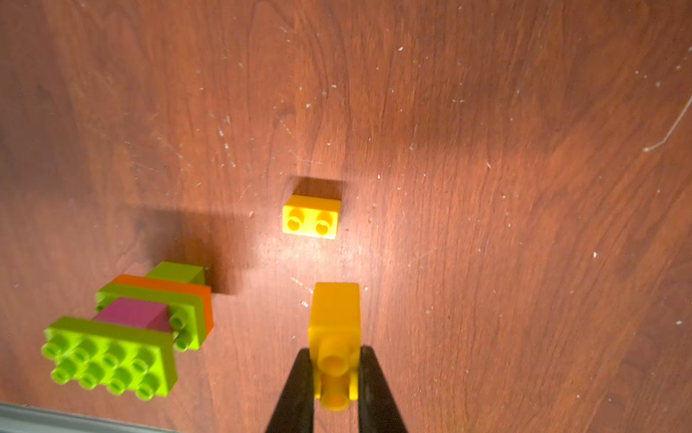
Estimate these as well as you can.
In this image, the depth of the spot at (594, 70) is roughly 0.136 metres.
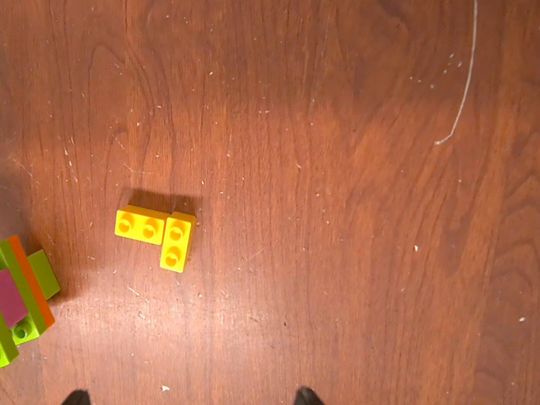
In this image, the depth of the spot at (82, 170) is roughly 0.214 metres.
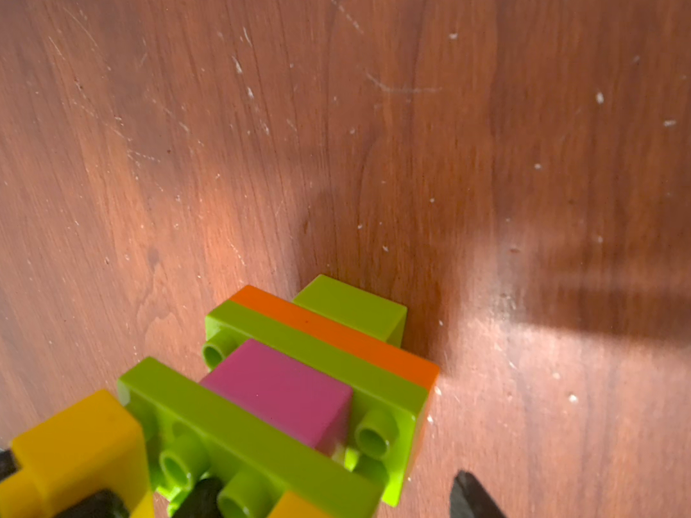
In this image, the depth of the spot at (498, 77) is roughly 0.098 metres.
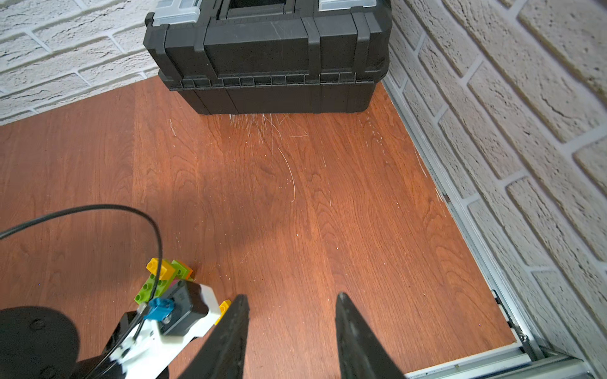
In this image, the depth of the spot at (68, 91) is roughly 0.551 metres.
